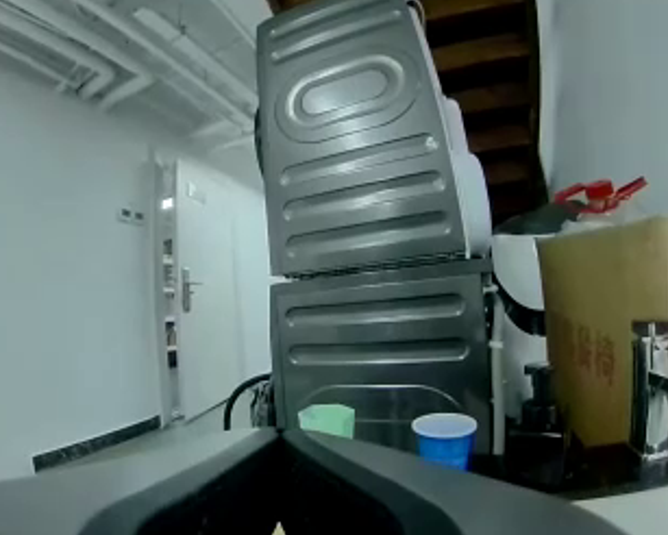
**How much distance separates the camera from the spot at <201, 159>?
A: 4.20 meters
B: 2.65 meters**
B

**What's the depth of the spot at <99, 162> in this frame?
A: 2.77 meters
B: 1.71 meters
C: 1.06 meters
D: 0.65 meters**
B

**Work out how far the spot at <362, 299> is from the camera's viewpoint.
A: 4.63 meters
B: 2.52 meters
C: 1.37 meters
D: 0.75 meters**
D

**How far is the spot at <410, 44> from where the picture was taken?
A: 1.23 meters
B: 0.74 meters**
B

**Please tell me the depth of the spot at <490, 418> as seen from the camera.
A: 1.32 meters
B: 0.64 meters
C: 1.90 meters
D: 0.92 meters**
B

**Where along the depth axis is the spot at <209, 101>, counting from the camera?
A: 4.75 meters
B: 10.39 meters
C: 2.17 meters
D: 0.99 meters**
C

